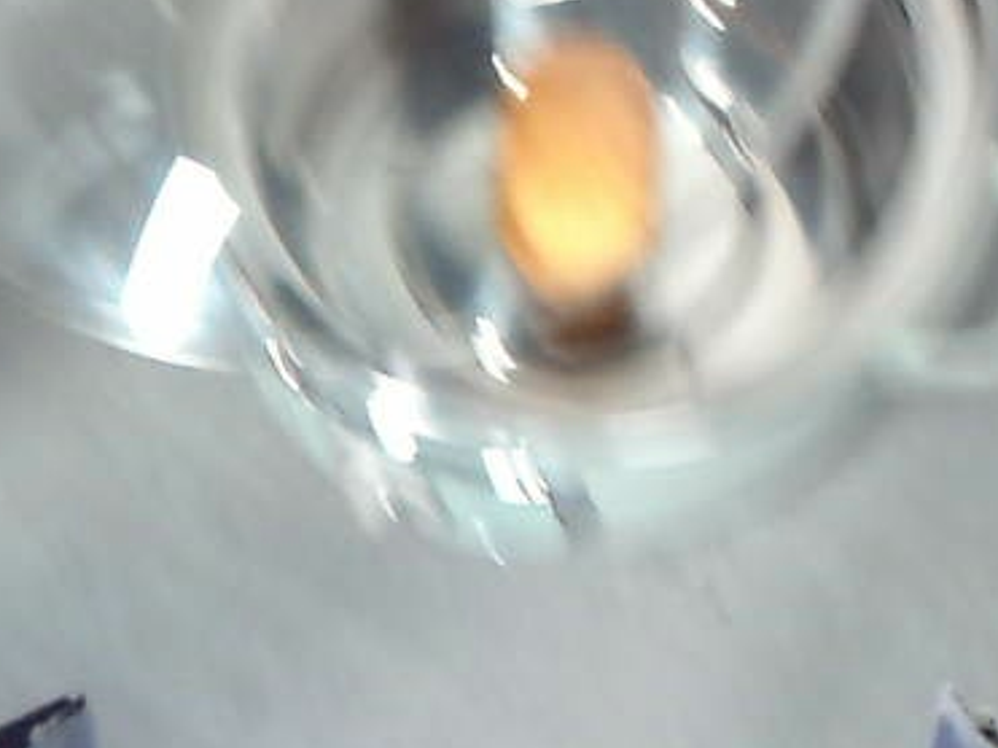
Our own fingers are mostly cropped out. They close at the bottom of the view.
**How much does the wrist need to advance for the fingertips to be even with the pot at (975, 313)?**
354 millimeters

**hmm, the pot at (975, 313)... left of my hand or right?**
right

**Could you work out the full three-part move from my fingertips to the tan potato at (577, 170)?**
right 13 millimeters, up 29 millimeters and forward 283 millimeters

